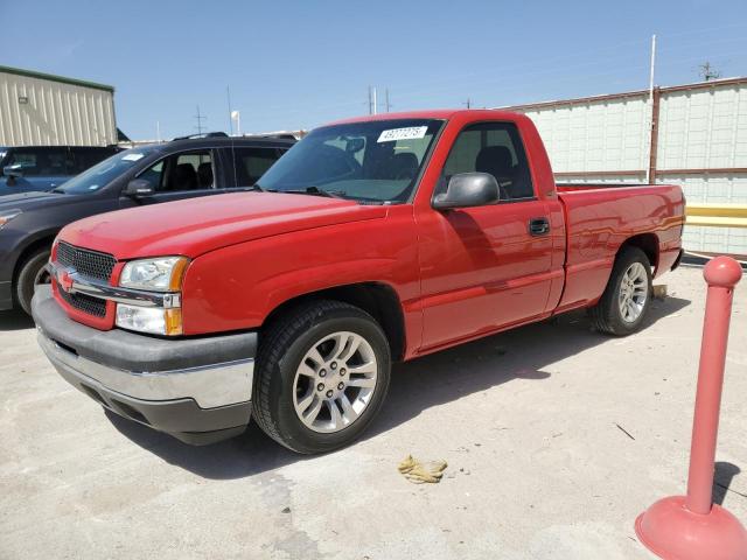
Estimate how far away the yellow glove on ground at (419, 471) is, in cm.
308.2
